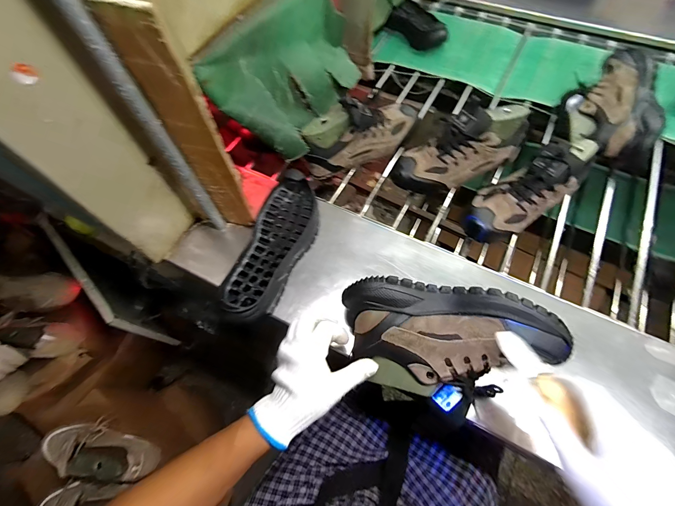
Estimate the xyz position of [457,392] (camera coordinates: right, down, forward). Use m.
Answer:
(0.156, 0.181, 0.409)

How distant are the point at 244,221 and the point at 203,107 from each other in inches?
7.47

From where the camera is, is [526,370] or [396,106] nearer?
[526,370]

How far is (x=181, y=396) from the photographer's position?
0.93 metres

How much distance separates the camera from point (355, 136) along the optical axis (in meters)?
0.63

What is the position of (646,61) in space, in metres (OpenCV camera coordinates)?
(0.634, -0.392, 0.645)

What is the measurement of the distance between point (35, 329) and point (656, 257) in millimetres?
1653

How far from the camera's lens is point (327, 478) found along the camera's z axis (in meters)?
0.50

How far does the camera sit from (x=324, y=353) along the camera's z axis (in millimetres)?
408

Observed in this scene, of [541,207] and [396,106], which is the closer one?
[541,207]

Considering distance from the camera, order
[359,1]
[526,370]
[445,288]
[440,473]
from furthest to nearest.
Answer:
[359,1]
[440,473]
[445,288]
[526,370]

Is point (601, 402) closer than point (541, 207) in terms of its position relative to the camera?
Yes

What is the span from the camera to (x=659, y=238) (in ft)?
2.98

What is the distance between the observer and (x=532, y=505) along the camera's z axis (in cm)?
96.7

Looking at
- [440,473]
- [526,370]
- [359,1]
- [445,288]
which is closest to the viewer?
[526,370]

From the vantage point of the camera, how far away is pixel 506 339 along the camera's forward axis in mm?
364

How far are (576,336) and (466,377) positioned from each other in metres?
0.21

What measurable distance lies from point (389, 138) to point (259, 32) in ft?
1.00

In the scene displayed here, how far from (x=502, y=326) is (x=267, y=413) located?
1.007 feet

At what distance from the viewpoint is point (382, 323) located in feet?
1.36

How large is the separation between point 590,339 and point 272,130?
0.62m

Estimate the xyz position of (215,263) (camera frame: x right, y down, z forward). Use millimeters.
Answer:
(-230, 20, 597)

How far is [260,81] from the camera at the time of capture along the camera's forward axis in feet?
1.84
